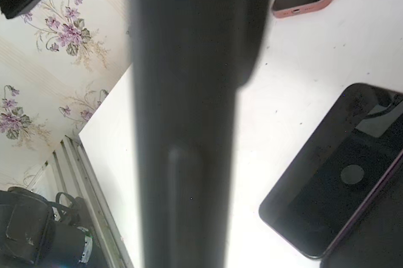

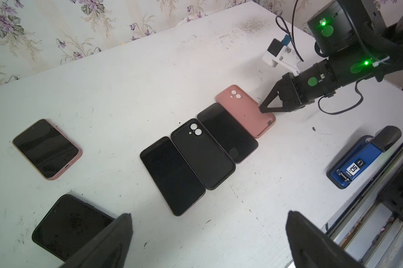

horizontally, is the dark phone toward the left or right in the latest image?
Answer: left
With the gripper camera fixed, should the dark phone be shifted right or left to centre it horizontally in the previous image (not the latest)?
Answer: left
